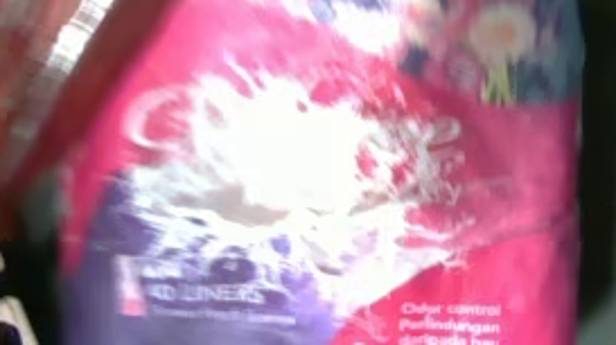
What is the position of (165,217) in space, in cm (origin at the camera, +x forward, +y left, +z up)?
(20.0, 3.7, -1.2)

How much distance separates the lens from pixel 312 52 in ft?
0.61

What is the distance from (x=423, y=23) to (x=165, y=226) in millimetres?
86

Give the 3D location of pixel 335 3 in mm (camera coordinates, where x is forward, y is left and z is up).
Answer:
(185, -7, 43)

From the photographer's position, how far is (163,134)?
19.8cm

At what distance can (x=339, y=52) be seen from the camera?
0.609 ft

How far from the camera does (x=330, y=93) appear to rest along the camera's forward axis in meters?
0.19

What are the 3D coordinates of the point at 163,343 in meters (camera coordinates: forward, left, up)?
(0.203, 0.038, -0.045)

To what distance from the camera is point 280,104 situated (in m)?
0.19

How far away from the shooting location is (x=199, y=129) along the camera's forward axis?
196 mm

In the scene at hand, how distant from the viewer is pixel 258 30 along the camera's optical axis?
0.19 metres

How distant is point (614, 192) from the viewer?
21.4 centimetres

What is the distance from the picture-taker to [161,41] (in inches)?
7.71

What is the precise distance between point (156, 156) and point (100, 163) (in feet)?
0.06

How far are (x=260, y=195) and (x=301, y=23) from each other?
0.149ft
